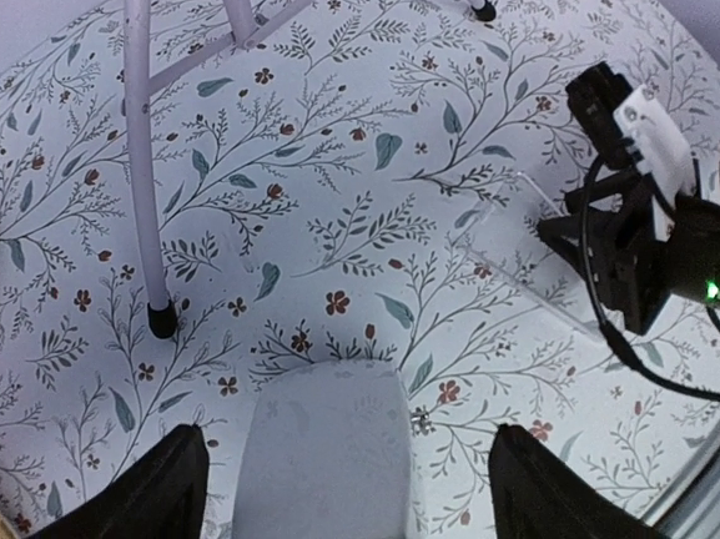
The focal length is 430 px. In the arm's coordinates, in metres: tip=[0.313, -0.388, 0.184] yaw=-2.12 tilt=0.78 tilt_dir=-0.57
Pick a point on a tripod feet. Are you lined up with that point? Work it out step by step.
Tripod feet: pixel (484, 14)
Going straight down, the gripper lands at: (346, 403)
Offset right in the picture ~ 0.132 m
Offset up in the picture ~ 0.328 m
Picture right, in the arm's axes = (cos(yaw), sin(yaw)) = (cos(-2.12), sin(-2.12)) = (-0.522, -0.853)
Picture up, in the arm's axes = (-sin(yaw), cos(yaw)) = (0.853, -0.522)
Move = offset right * picture right + offset up * picture up = 0.132 * (-0.522, -0.853) + 0.328 * (0.853, -0.522) = (0.211, -0.284) m
Target = tip + move = (0.313, -0.388) + (0.211, -0.284) = (0.524, -0.672) m
Length of the move = sqrt(0.211**2 + (-0.284)**2) = 0.354 m
Lined up (within 0.02 m)? 0.354 >= 0.02, so no
